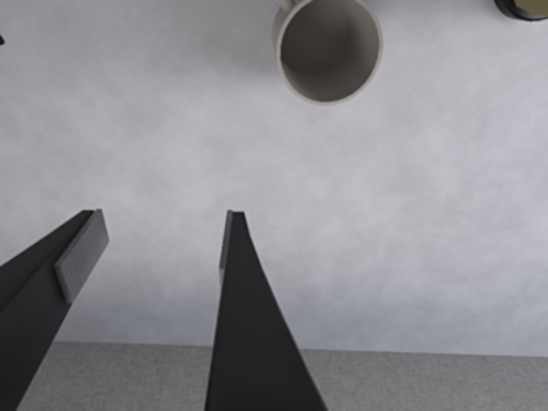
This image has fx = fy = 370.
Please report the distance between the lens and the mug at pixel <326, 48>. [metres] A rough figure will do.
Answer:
0.38
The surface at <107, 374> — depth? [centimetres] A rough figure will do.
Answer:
57
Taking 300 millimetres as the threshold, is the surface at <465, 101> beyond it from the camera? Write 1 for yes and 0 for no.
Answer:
1
